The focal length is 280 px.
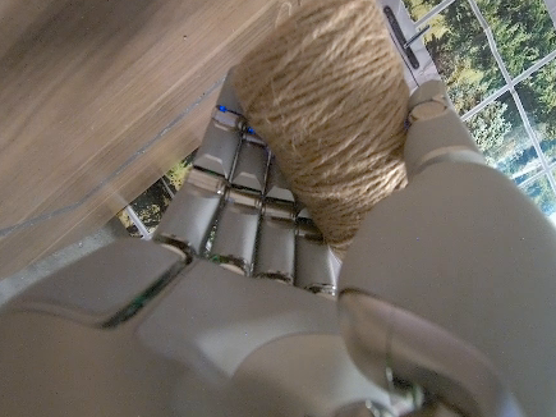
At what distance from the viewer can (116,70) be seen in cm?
20.8

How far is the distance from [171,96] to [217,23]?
97 millimetres

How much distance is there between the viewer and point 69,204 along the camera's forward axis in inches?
15.77

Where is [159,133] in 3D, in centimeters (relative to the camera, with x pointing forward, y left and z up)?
(39.3, 15.1, 8.9)

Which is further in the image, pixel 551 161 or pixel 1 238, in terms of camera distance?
pixel 551 161

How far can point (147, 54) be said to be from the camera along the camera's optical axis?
0.214m

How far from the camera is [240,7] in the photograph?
0.237m

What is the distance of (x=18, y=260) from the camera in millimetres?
483

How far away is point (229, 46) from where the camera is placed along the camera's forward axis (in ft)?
0.949

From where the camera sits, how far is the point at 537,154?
558 mm

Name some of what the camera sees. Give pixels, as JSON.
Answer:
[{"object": "spool", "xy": [329, 125]}]

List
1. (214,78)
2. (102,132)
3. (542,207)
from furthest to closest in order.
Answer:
(542,207)
(214,78)
(102,132)

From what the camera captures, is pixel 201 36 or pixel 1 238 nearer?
pixel 201 36

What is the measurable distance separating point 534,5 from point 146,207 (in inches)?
35.72

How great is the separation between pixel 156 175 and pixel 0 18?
1.706ft

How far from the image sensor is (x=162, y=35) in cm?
20.4

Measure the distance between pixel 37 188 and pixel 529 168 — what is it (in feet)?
2.724

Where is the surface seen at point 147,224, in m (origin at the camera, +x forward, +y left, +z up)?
(0.710, 0.298, -0.035)
